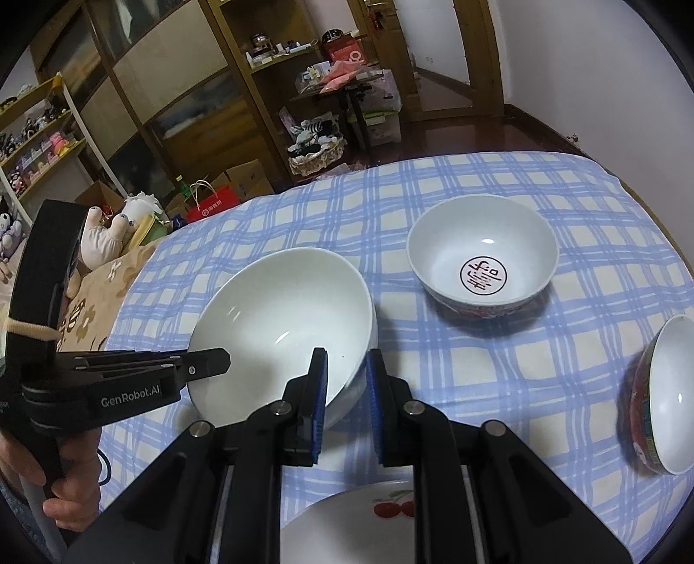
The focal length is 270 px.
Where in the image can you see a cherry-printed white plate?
(360, 520)

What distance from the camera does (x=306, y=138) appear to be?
1.125 m

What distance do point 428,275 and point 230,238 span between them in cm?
28.5

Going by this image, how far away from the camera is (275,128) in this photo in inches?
43.77

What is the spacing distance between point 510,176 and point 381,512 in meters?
0.357

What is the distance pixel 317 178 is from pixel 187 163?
866 millimetres

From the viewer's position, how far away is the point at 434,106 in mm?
1523

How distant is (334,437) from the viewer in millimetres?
159

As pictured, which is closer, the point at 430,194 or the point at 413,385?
the point at 413,385

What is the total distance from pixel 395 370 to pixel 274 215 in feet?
0.916

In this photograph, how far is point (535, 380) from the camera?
5.36 inches

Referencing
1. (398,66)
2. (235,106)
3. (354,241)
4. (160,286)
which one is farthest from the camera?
(398,66)

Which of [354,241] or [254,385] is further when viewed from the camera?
[354,241]

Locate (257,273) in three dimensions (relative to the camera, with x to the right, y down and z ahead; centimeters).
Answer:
(-6.6, -1.1, 19.2)

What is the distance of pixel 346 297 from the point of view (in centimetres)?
17.2

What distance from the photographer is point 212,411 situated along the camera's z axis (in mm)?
136

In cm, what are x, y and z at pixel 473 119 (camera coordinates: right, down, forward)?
(91.6, -120.2, 148.6)

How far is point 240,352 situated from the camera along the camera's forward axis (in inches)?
7.33
